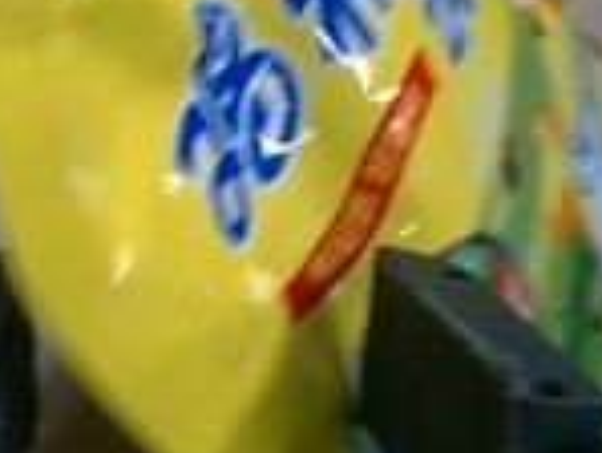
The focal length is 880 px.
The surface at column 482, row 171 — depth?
15 cm.
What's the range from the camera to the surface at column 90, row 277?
8 cm.
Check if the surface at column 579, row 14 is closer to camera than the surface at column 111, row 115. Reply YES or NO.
NO.
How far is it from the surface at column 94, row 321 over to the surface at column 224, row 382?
3 cm.
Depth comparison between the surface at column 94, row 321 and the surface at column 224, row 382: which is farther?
The surface at column 224, row 382.
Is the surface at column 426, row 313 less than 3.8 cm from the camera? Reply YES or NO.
NO.
